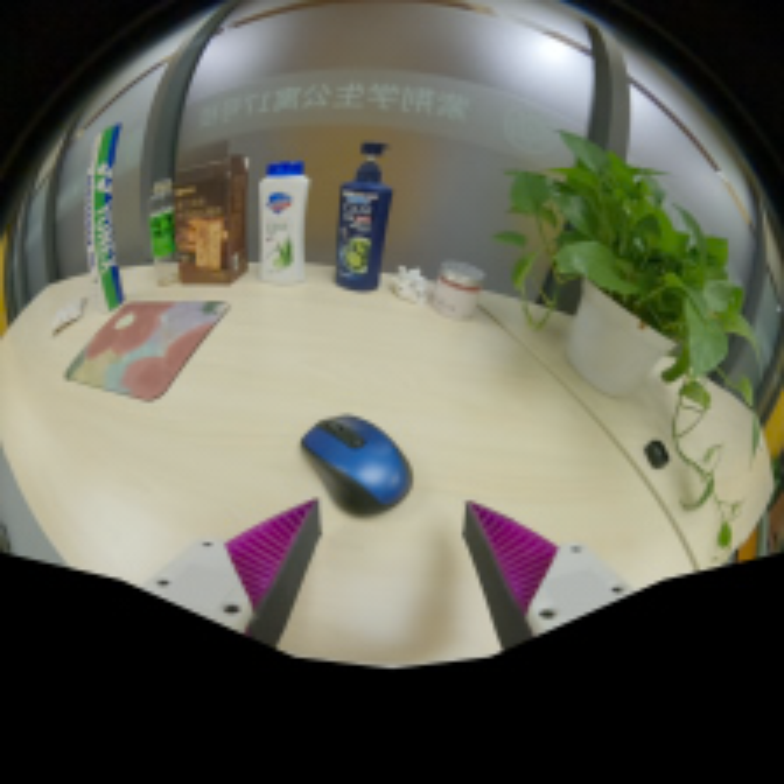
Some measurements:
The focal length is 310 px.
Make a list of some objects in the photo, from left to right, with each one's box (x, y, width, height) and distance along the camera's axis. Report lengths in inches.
1. small white object: [144, 539, 108, 95], 2.6 in
2. clear green bottle: [150, 178, 28, 109], 13.4 in
3. brown box: [175, 154, 73, 130], 13.3 in
4. white bottle: [259, 161, 53, 123], 13.7 in
5. blue computer mouse: [301, 416, 112, 98], 8.1 in
6. dark blue pump bottle: [336, 144, 56, 146], 14.3 in
7. small white object: [392, 266, 38, 38], 18.1 in
8. small white object: [430, 259, 53, 59], 16.4 in
9. small white object: [525, 542, 109, 92], 2.6 in
10. small white object: [567, 280, 109, 116], 13.1 in

